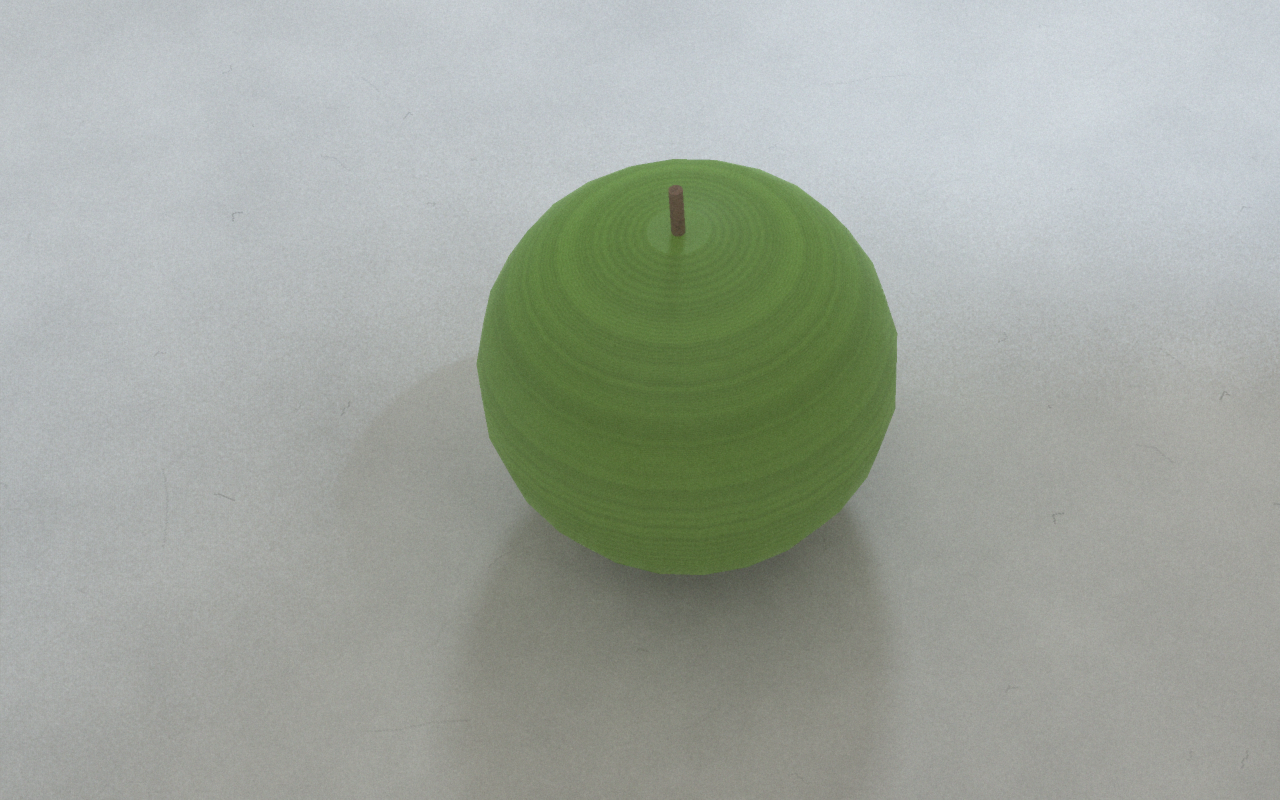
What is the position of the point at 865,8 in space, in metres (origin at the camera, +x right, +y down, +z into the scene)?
(0.051, -0.088, 0.619)

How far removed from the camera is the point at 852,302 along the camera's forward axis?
18.99 inches

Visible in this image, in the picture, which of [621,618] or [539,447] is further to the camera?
[621,618]

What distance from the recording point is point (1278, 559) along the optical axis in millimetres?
513

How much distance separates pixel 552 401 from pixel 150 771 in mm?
101

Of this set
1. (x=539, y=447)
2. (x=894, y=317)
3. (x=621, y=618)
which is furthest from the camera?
(x=894, y=317)

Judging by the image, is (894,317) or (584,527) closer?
(584,527)

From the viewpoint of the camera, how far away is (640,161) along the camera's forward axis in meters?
0.592

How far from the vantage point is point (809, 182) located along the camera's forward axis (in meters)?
0.584

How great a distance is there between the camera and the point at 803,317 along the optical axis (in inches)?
18.67

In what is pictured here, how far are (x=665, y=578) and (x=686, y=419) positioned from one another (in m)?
0.059

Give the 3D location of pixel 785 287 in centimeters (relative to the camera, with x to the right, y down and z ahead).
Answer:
(2.5, -1.9, 47.5)

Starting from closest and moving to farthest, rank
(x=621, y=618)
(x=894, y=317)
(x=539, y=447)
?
1. (x=539, y=447)
2. (x=621, y=618)
3. (x=894, y=317)

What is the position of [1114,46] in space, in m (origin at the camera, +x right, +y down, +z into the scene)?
(0.105, -0.078, 0.606)

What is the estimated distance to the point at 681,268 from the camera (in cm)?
47.4

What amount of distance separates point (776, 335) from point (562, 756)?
0.087 metres

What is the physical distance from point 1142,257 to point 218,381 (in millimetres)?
190

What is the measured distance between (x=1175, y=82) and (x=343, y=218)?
18.2 cm

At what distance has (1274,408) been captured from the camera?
0.537 meters

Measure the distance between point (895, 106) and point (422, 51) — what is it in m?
0.107

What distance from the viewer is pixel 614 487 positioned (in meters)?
0.477

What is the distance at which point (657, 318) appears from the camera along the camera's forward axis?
0.470 m
